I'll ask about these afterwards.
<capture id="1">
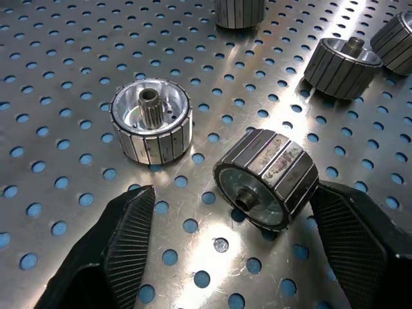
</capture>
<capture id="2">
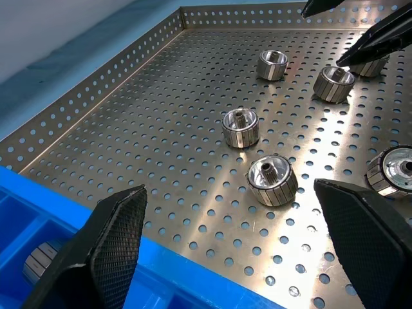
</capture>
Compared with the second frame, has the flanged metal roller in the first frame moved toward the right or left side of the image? left
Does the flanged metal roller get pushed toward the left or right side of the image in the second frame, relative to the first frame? right
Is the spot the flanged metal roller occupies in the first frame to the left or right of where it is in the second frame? left
